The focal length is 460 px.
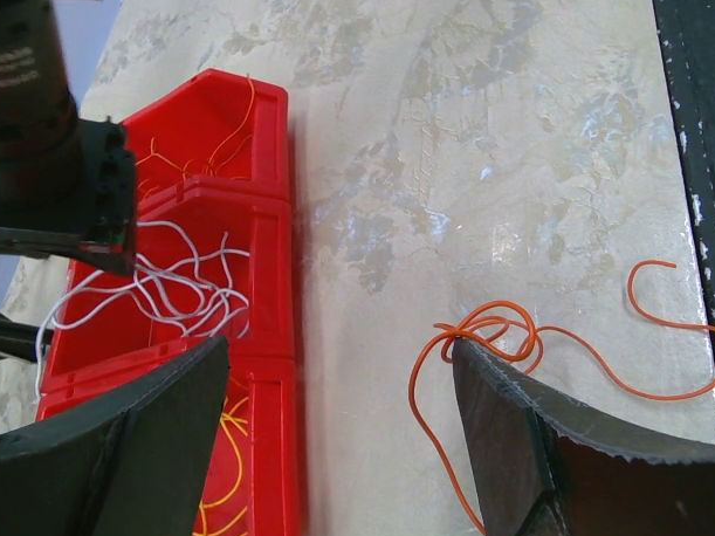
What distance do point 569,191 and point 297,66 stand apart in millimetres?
301

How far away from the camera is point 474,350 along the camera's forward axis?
0.128 meters

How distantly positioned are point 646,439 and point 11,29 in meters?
0.207

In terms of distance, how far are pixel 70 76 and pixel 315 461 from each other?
70.6cm

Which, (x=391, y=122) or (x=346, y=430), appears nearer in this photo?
(x=346, y=430)

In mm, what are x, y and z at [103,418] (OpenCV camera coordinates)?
(-47, 28, 83)

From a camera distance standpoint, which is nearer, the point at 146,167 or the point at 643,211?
the point at 643,211

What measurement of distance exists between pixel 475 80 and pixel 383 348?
0.688 ft

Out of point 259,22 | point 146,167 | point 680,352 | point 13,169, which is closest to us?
point 13,169

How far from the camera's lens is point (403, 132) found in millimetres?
354

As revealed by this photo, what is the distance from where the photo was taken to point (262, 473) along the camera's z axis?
255 millimetres

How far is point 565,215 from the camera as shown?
0.269 meters

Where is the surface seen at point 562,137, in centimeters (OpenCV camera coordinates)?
(13.1, -8.3, 28.9)

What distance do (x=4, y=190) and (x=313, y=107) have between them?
0.268 metres

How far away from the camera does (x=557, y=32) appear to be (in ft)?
1.052

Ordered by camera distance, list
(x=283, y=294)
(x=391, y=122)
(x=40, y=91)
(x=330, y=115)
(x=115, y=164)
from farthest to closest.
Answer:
(x=330, y=115)
(x=391, y=122)
(x=283, y=294)
(x=115, y=164)
(x=40, y=91)

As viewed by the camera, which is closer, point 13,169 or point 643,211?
point 13,169

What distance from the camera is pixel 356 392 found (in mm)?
291

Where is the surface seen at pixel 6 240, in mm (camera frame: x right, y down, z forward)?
(-174, -14, 226)

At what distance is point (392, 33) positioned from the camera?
15.88 inches

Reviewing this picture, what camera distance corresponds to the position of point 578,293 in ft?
0.817

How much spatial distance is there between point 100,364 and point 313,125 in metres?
0.255

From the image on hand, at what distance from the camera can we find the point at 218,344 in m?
0.137
